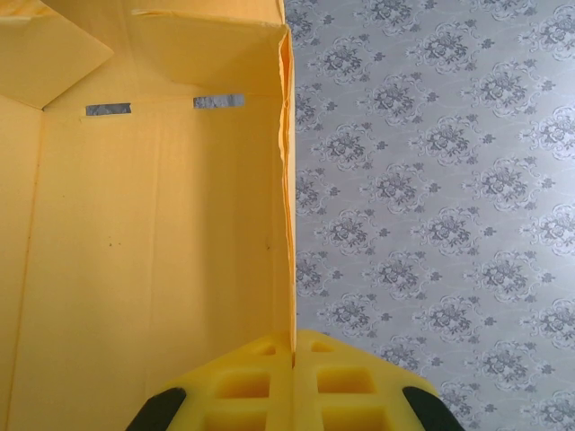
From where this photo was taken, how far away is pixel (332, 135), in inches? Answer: Roughly 18.9 inches from the viewpoint.
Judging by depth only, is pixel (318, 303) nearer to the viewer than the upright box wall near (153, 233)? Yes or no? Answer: No
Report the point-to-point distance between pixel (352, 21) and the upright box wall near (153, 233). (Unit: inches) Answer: It's about 17.0 inches.
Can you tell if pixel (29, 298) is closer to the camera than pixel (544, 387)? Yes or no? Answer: Yes
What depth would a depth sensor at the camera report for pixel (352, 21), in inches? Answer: Somewhere near 18.3 inches.
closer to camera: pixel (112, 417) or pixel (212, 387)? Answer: Pixel (212, 387), I think.
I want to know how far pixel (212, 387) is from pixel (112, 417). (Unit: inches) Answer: Roughly 4.6 inches.
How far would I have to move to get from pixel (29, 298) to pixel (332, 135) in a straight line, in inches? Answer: approx 15.6 inches
